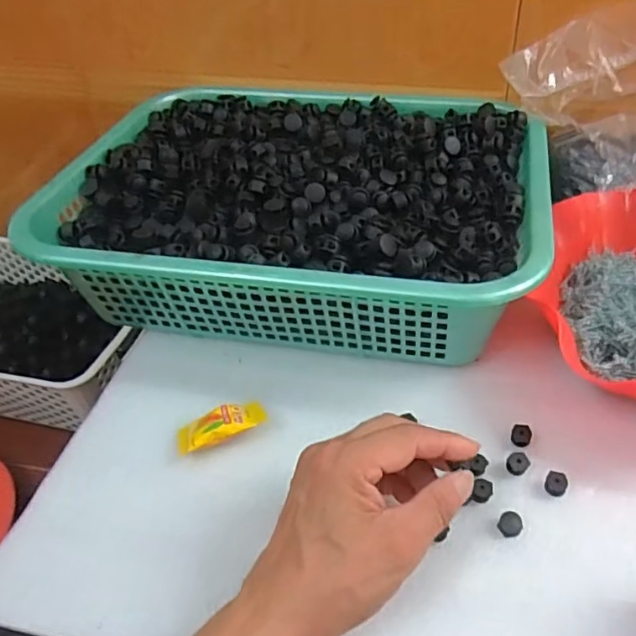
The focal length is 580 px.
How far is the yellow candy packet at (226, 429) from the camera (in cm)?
39.7
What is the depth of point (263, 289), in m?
0.462
